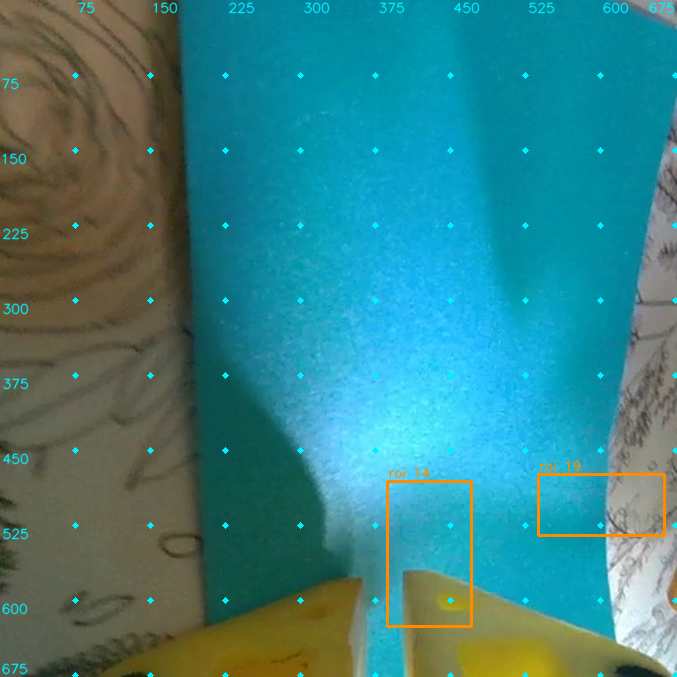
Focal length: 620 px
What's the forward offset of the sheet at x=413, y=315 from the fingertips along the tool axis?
0.4 in.

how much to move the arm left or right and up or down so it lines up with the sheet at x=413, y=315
0.2 in right and 1.7 in up.

